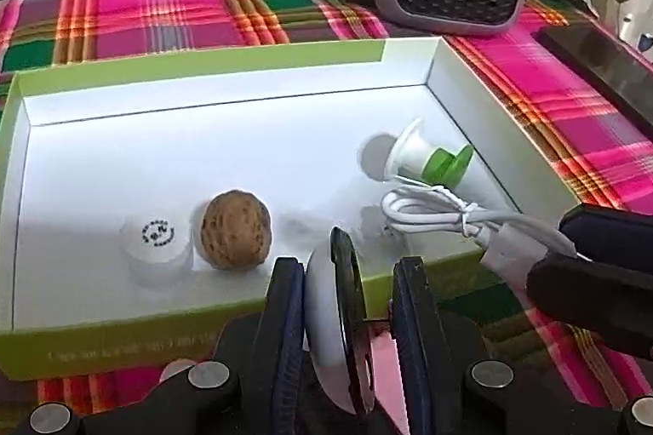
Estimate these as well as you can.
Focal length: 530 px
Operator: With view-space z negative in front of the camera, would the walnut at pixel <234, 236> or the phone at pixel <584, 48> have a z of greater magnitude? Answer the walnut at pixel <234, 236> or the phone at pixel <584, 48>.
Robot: the phone
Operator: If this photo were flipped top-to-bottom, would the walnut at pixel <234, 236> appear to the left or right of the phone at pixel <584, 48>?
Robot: left
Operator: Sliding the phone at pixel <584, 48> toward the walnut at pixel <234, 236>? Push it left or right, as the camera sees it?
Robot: left
